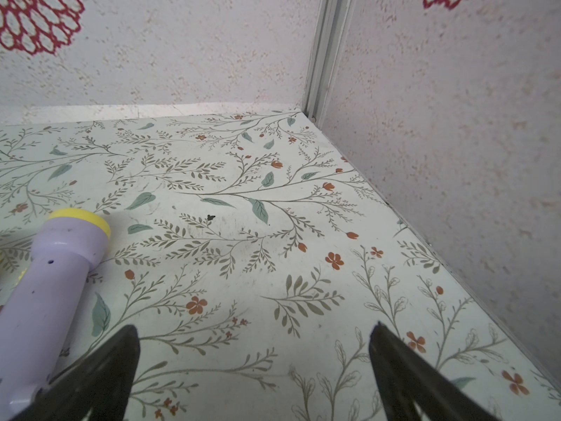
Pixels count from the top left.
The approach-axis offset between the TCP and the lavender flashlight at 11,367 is 0.6 in.
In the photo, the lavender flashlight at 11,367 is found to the left of the gripper.
